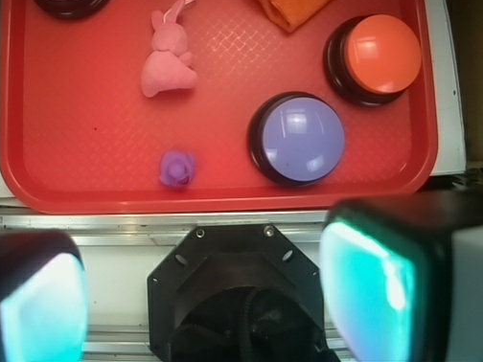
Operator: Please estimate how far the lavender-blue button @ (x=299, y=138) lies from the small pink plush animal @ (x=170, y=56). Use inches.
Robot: ~4.9 inches
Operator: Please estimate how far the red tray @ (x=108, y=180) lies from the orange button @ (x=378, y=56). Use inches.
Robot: ~10.2 inches
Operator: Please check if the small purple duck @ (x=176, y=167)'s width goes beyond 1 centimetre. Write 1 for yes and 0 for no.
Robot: 1
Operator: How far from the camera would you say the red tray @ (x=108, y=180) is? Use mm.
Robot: ~283 millimetres
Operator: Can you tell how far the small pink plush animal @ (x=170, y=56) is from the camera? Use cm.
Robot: ~26.0 centimetres
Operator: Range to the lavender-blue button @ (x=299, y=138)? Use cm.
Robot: ~25.6 centimetres
